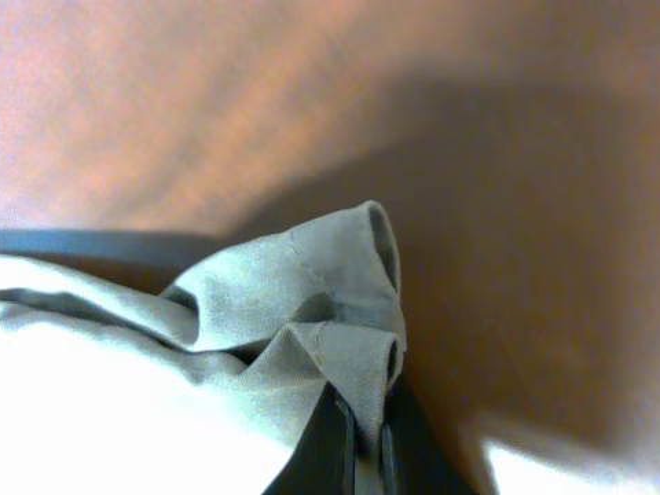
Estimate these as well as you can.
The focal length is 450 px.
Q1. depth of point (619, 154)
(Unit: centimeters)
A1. 9.6 cm.

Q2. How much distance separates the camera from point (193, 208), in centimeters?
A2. 14.9 cm.

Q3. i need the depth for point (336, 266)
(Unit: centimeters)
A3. 11.5 cm.

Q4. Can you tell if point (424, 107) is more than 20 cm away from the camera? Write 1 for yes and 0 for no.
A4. 0

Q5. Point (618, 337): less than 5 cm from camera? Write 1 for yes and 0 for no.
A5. 0

